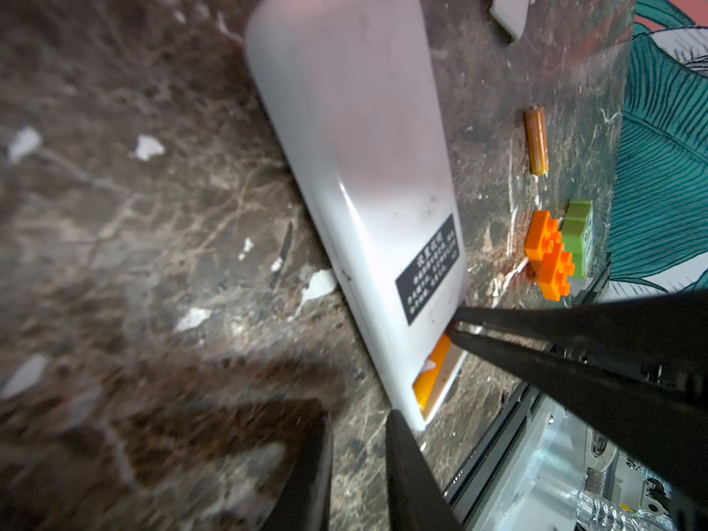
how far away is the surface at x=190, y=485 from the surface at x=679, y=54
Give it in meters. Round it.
~0.77 m
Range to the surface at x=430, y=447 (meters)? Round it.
~0.15 m
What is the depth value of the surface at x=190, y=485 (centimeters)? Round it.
~7 cm
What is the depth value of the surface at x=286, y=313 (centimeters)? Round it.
~8 cm
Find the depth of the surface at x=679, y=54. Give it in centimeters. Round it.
~46 cm
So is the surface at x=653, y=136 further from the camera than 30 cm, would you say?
yep
